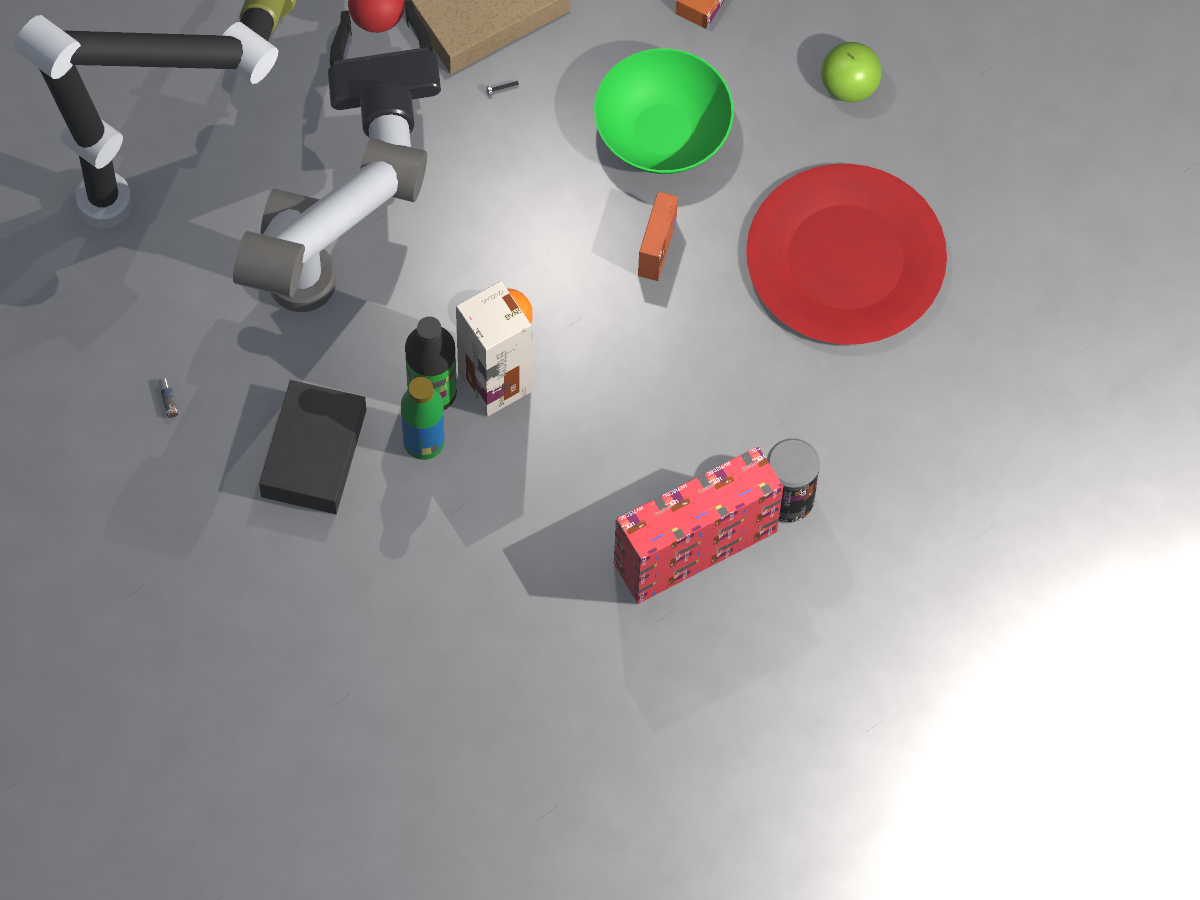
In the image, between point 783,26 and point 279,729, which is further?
point 783,26

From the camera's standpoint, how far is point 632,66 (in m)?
5.740

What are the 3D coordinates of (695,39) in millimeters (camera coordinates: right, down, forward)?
(126, -541, 5806)

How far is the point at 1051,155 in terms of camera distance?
18.852 ft

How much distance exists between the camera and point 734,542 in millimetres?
5479

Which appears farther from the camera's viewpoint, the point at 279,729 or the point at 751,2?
the point at 751,2

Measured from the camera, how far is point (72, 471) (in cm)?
554.9

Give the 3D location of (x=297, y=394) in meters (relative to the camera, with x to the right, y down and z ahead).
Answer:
(-0.381, -0.070, 5.547)

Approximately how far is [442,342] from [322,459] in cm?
22.0

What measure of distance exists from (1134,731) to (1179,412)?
0.437 meters

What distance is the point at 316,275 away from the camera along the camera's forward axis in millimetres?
5604

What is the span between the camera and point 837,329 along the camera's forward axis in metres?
5.629

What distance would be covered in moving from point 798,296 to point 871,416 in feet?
0.616

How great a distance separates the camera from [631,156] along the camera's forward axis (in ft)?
18.761

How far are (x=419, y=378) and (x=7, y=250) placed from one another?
2.020ft

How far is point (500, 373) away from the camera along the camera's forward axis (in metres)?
5.489
